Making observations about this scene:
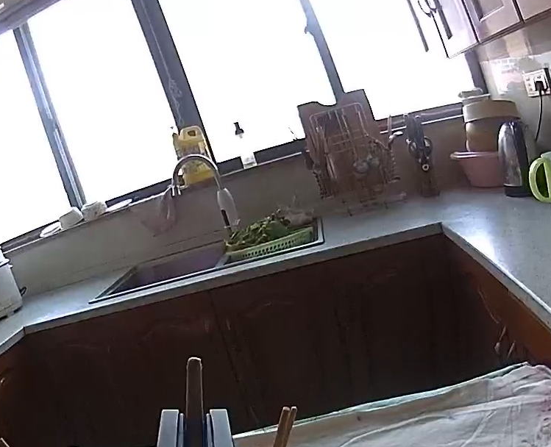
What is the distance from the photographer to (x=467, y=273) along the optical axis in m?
1.056

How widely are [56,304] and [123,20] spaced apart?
1.349 meters

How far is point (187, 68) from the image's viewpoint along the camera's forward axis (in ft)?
6.375

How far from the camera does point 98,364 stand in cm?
139.2

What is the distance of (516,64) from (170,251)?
1.596m

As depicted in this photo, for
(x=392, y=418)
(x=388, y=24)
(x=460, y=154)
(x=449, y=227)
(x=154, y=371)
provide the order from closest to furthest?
(x=392, y=418), (x=449, y=227), (x=154, y=371), (x=460, y=154), (x=388, y=24)

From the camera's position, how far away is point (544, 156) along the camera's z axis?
91.8 centimetres

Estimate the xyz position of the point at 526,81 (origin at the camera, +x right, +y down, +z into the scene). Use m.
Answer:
(0.933, -0.551, 1.428)

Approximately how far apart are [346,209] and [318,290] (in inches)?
18.21

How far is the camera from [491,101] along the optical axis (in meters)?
1.412

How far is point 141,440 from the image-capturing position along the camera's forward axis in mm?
1442

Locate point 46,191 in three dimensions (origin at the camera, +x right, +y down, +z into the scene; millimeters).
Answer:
(-1138, -195, 2087)

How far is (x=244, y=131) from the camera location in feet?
6.013

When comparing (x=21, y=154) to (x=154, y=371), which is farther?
(x=21, y=154)

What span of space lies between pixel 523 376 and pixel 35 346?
1.495 m

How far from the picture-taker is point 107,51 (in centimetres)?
195.5

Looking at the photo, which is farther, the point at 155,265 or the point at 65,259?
the point at 65,259

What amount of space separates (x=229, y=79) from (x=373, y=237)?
41.83 inches

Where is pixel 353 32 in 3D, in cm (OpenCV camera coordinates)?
(36.6, -84.0, 185.4)

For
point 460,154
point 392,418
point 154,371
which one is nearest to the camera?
point 392,418

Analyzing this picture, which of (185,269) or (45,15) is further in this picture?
(45,15)

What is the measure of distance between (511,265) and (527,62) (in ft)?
3.278

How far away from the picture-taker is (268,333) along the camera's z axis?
132.9 centimetres
